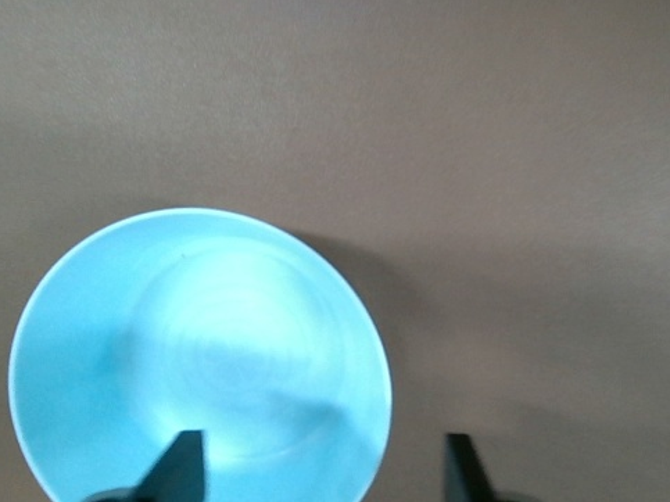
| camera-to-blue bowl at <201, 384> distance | 21.0 centimeters. |
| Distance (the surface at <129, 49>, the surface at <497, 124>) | 14.0 centimeters. |
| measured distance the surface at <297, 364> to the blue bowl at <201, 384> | 3.9 centimeters. |
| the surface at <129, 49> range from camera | 20.4 centimeters. |
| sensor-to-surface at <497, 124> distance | 19.9 centimeters. |
